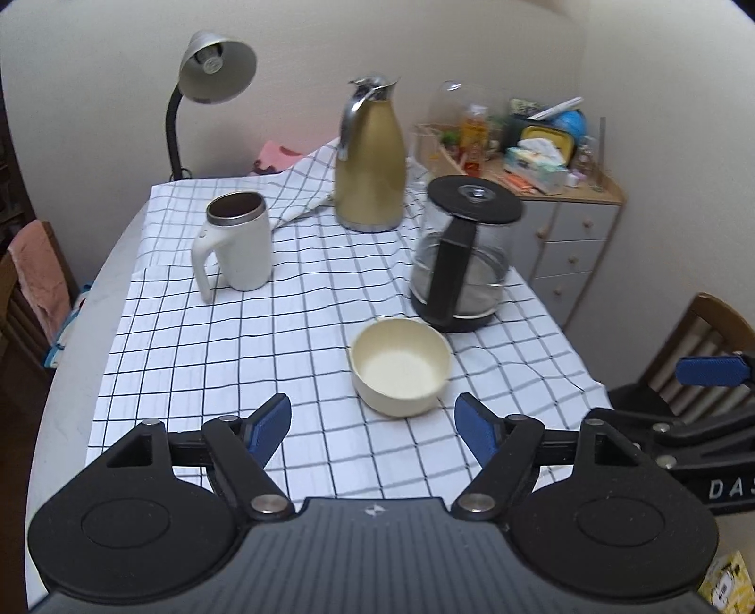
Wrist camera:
- If a box is put right beside the desk lamp on its left-hand side in the picture, is it horizontally closer to the gold thermos jug than the desk lamp is?
- No
- In the camera's view, which way would the gold thermos jug need to slide to line up with the desk lamp: left or right?
- Left
- If I poke the white mug on its right side, will it slide toward the centre of the photo?
- No
- To look directly at the white mug, should a person facing the camera head-on turn right or left?
- Right
- To get the checked cloth at (227, 359) more centred, should the arm rotate the camera a bit left?
- Yes
